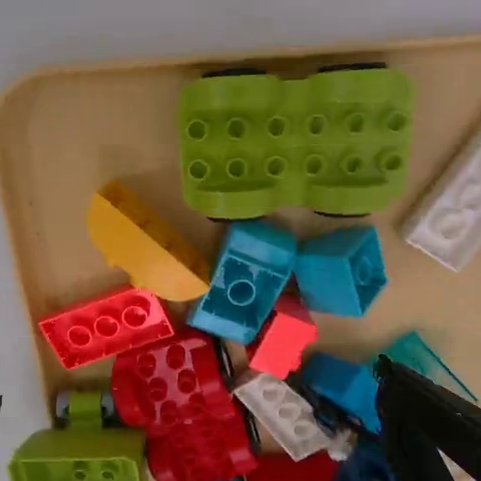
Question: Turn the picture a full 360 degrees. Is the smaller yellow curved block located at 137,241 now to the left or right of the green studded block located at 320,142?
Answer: Left.

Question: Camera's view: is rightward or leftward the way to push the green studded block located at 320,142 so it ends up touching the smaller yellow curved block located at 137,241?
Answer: Leftward.

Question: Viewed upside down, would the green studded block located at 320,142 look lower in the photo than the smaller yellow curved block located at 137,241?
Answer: Yes.

